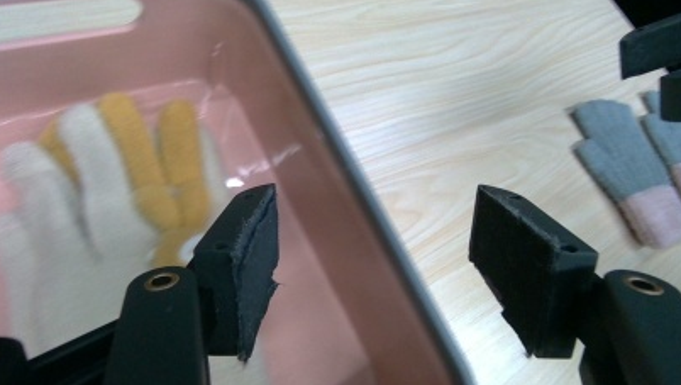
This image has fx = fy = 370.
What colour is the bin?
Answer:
Pink
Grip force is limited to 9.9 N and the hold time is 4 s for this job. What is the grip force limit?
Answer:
9.9 N
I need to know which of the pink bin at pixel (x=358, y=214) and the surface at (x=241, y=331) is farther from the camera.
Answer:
the pink bin at pixel (x=358, y=214)
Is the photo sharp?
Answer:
No, the photo looks somewhat soft and blurry.
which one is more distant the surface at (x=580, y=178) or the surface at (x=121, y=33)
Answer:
the surface at (x=580, y=178)
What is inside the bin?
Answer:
White and yellow gloves
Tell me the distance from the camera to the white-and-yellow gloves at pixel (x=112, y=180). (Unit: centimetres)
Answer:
approximately 19.0 centimetres
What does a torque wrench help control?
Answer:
It helps control how tightly a bolt or nut is fastened.
